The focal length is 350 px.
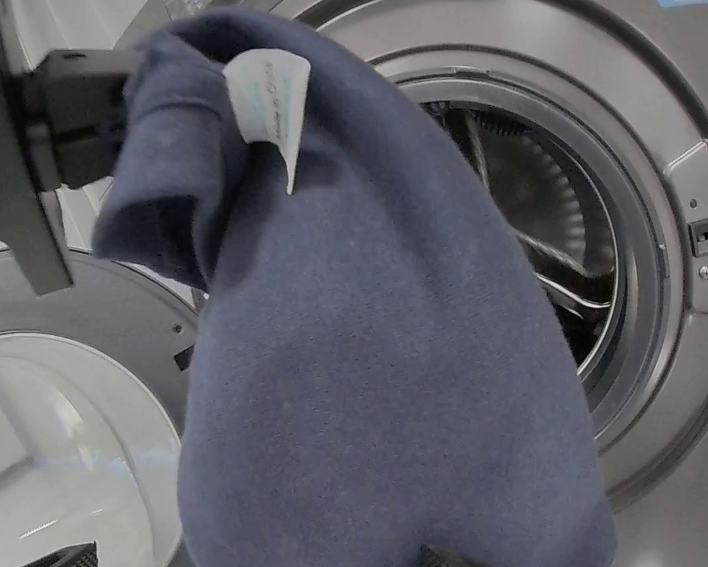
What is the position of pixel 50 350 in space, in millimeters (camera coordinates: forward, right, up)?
(217, -253, -45)

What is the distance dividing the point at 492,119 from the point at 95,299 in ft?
1.087

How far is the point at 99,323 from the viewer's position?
246mm

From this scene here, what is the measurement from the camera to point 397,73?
0.234m

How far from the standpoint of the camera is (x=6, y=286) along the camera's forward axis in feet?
0.672

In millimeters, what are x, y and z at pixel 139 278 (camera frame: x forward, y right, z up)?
(271, -185, 12)

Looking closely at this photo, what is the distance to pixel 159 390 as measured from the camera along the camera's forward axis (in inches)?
10.33

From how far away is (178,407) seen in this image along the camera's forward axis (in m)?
0.267

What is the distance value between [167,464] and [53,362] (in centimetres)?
14.1

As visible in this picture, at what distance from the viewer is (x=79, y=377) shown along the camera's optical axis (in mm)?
225

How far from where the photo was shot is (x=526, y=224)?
1.602 feet

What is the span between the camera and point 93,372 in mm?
233

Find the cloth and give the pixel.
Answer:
[384,396]
